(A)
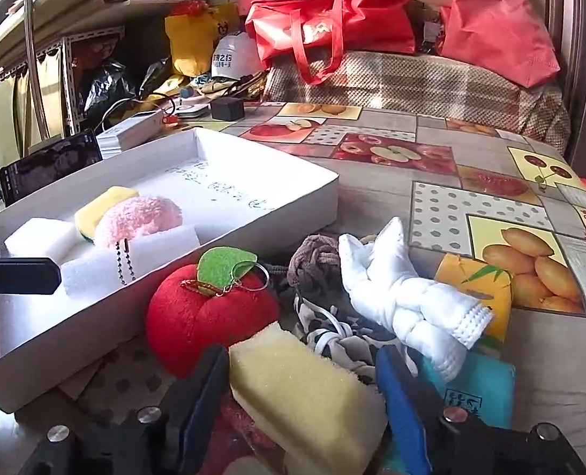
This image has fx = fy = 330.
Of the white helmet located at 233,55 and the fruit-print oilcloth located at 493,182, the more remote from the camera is the white helmet.
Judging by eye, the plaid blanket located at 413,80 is 65.2 cm from the camera.
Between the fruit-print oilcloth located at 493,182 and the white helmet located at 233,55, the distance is 82.5 cm.
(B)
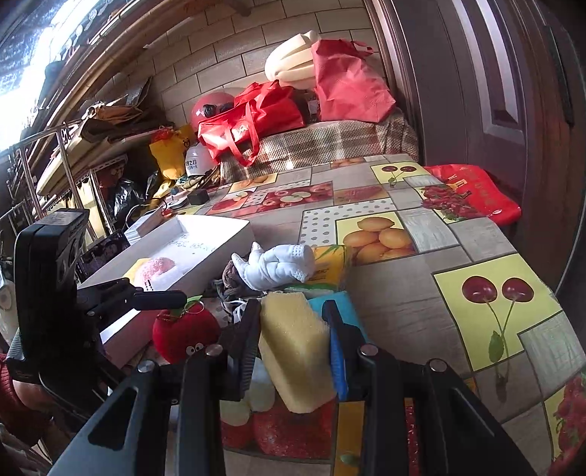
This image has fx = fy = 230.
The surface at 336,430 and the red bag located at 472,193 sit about 67.2 cm from each other.
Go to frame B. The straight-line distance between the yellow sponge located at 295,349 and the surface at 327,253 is 16.2 cm.
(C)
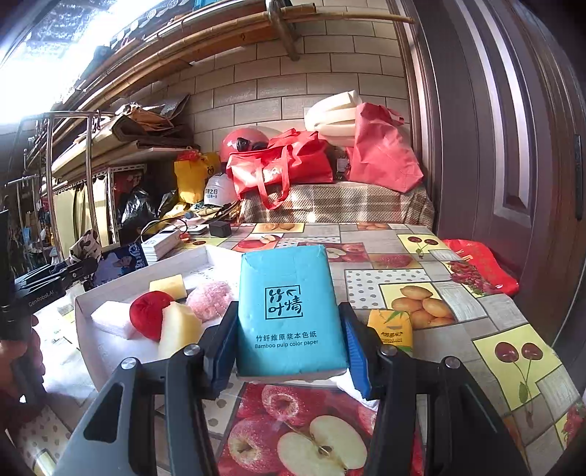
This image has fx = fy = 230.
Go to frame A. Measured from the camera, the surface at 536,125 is 53.8 cm away.
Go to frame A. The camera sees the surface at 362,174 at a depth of 36.8 cm.
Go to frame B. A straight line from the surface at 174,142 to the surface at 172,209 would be 46.7 cm long.
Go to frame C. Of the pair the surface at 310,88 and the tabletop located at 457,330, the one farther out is the surface at 310,88.
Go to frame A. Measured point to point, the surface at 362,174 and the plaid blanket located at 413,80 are 44.8 cm apart.
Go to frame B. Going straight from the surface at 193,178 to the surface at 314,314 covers 106.0 cm.
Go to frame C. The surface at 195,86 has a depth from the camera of 105.5 cm.
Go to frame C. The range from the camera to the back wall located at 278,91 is 100.3 cm.
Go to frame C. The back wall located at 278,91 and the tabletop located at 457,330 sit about 126.1 cm from each other.
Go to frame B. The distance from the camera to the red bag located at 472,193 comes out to 50.9 cm.
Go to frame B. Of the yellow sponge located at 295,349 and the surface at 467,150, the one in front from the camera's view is the yellow sponge located at 295,349.
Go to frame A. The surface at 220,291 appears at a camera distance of 15.3 cm.
